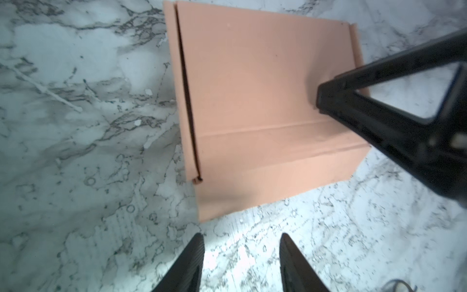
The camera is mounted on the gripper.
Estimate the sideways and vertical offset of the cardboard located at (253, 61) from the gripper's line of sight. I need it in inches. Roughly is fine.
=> 0 to the right, then 3 up
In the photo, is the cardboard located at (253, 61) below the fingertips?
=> no
